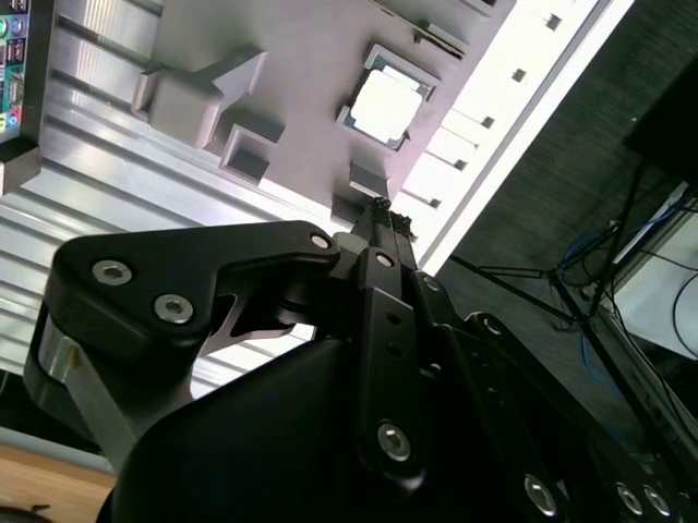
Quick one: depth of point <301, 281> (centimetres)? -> 11
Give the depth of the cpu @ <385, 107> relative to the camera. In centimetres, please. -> 32
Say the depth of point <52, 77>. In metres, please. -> 0.33
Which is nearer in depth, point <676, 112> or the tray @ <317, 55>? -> tray @ <317, 55>
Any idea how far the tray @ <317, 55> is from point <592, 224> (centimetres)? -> 126
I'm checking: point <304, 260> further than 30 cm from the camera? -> No
